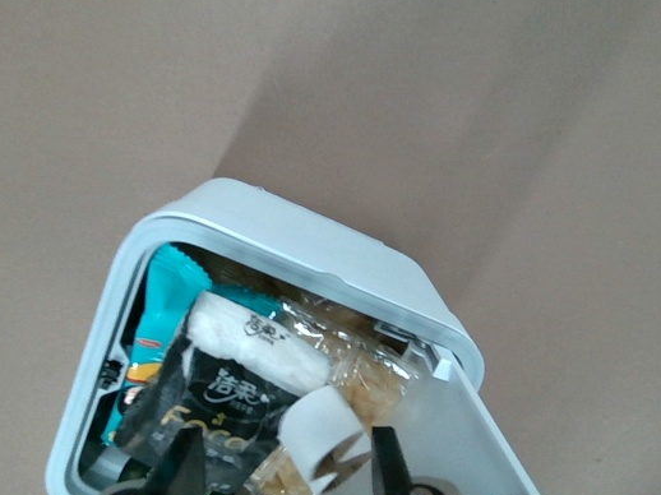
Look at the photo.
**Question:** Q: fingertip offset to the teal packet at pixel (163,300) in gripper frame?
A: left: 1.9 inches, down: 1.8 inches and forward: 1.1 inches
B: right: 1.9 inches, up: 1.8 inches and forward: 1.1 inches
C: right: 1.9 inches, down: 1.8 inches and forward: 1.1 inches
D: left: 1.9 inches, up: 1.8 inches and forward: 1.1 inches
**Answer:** D

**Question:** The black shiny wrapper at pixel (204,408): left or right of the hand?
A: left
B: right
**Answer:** A

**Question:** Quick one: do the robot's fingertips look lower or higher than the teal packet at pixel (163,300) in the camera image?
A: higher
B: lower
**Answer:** B

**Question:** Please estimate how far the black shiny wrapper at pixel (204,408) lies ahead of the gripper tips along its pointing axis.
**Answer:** 0.3 inches

